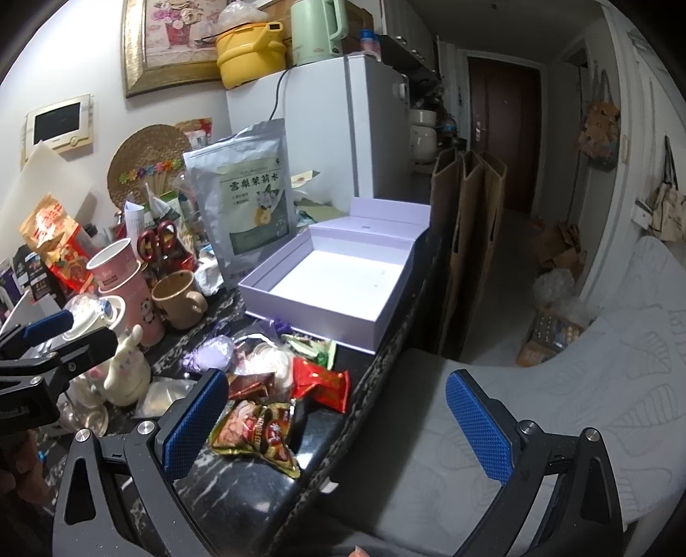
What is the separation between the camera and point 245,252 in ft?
1.486

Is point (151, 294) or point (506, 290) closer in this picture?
point (151, 294)

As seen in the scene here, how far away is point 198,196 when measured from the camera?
36.2cm

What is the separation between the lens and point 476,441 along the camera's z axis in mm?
75

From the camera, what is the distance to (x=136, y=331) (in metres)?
0.266

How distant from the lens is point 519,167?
2424mm

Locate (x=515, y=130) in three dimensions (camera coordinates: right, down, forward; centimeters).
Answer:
(212.0, -193.0, 217.4)

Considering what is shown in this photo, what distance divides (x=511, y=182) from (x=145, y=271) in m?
3.634

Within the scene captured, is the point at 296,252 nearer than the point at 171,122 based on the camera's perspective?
Yes

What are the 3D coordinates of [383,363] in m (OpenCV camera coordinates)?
(0.060, 0.091, 0.330)

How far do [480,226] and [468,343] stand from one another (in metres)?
0.673

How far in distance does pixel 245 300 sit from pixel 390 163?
0.623 m

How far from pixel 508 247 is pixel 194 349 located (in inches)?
95.56

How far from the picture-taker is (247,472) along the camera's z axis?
0.216 m

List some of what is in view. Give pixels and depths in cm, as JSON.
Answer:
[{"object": "grey quilted cushion", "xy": [536, 386], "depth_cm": 41.8}, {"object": "snack pouch", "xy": [257, 433], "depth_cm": 21.1}, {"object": "red packet", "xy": [322, 384], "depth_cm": 26.4}, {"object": "box", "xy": [326, 309], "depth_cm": 32.4}]

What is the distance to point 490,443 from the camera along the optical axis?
65 millimetres

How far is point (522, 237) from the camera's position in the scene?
212.5 cm

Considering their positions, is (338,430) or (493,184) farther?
(493,184)
